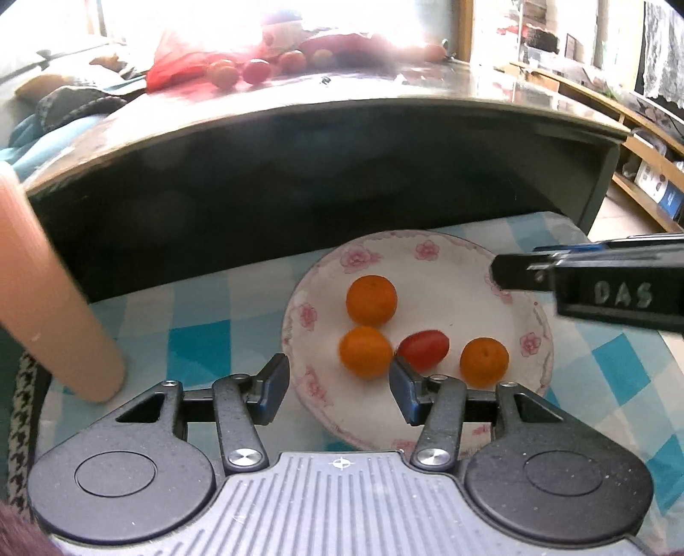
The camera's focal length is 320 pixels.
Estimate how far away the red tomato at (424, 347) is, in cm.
20.3
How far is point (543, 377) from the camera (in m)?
0.16
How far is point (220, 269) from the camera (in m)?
0.27
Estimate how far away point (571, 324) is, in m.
0.22
